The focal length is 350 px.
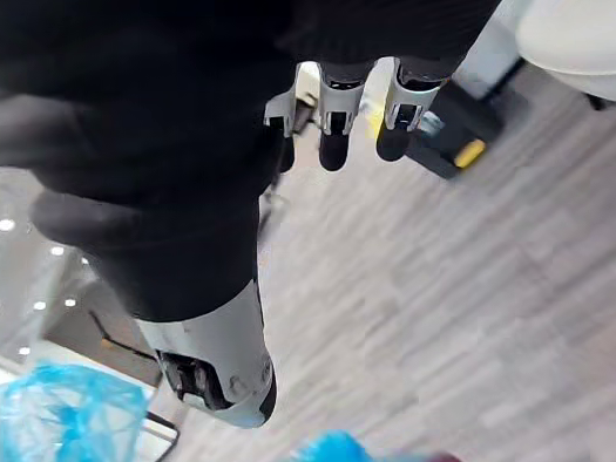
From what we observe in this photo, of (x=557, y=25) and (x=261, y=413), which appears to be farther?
(x=557, y=25)

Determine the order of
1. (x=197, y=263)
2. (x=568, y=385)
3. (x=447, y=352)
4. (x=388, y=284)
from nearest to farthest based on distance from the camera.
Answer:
(x=197, y=263)
(x=568, y=385)
(x=447, y=352)
(x=388, y=284)

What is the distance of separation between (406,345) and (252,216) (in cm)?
135.5

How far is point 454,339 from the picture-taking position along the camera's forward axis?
114.2cm

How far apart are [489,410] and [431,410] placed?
0.195 meters

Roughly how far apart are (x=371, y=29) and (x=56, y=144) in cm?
6.6

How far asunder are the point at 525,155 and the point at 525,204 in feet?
0.789

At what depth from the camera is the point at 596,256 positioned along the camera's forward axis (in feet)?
2.959

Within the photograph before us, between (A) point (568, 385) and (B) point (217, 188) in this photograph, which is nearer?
(B) point (217, 188)

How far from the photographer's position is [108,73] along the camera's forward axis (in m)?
0.053

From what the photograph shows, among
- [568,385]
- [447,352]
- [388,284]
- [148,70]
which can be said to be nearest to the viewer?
[148,70]

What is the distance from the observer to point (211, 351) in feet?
0.527

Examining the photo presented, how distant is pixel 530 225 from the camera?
113.0cm

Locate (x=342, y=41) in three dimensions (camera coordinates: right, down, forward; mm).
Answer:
(7, -40, 76)

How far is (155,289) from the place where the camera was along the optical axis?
98mm

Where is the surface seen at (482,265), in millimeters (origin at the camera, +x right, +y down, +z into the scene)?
(568, 114, 1212)

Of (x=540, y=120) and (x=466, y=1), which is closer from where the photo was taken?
(x=466, y=1)

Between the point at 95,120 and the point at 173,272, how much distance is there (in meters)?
0.046

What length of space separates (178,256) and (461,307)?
48.99 inches

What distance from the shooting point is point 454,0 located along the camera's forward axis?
72 mm

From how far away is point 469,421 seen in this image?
94.3 centimetres

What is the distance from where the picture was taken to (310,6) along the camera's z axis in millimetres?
67

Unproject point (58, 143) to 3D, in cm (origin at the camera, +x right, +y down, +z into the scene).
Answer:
(-4.3, -1.5, 5.9)
